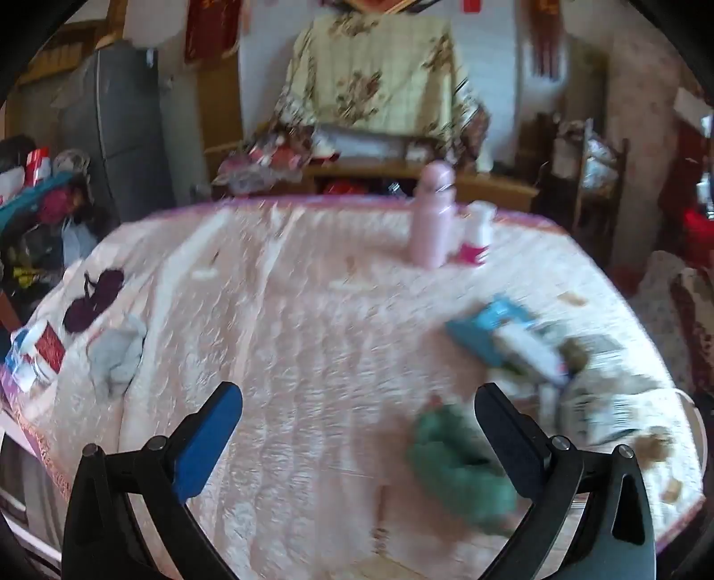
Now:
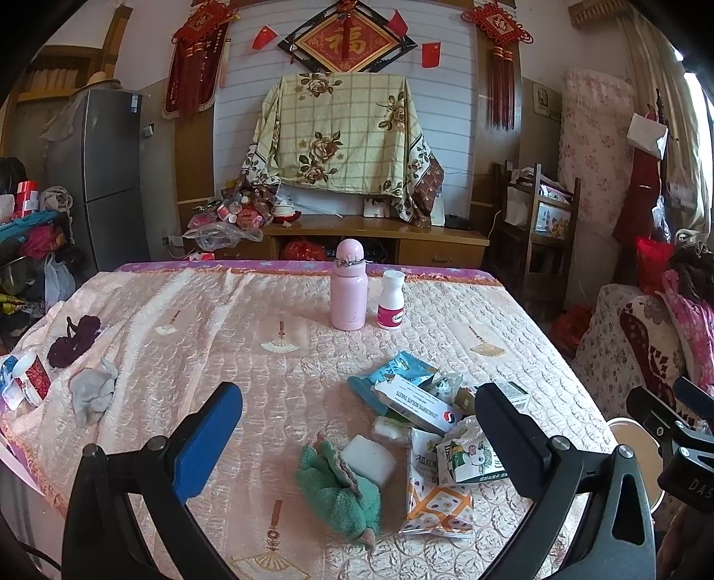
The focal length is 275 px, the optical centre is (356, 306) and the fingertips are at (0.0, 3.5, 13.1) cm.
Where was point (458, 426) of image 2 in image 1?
[582, 380]
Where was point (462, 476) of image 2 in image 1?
[595, 437]
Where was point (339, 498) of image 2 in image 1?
[477, 478]
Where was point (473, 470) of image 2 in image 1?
[605, 429]
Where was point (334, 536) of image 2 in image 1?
[467, 527]
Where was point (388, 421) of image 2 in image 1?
[502, 374]
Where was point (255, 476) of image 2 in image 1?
[348, 455]
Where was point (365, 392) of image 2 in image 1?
[473, 339]
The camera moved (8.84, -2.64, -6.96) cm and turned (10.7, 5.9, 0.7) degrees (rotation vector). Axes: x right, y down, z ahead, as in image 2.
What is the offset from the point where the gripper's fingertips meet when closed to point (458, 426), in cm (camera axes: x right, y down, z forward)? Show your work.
Match in image 1: (582, 380)
Lens distortion: too large to triangulate
Depth by eye ≈ 26.0 cm
Right of the camera ≈ 11.0 cm
Down from the camera ≈ 12.9 cm
Offset = (right, down, depth) - fingertips = (11.0, 12.9, 26.0) - (0.0, 3.5, 13.1) = (11.0, 9.4, 12.9) cm
Between the fingers? no
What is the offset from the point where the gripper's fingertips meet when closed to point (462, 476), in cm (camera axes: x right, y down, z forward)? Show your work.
Match in image 1: (595, 437)
Lens distortion: too large to triangulate
Depth by eye ≈ 20.8 cm
Right of the camera ≈ 10.0 cm
Down from the camera ≈ 16.0 cm
Offset = (right, down, depth) - fingertips = (10.0, 16.0, 20.8) - (0.0, 3.5, 13.1) = (10.0, 12.5, 7.7) cm
Between the fingers? no
